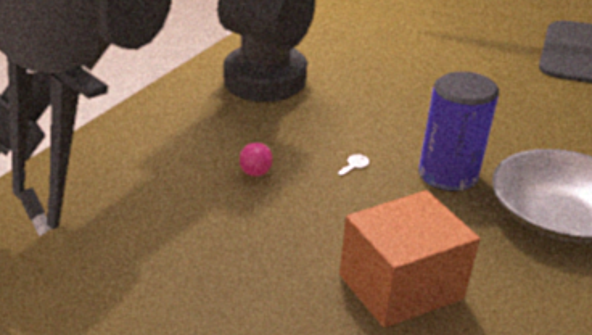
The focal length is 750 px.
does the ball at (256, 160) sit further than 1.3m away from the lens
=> no
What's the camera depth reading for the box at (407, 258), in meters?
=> Its depth is about 0.685m.
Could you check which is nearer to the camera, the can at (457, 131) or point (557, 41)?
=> The can at (457, 131), I think.
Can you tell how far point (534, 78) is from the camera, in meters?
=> Around 1.108m.
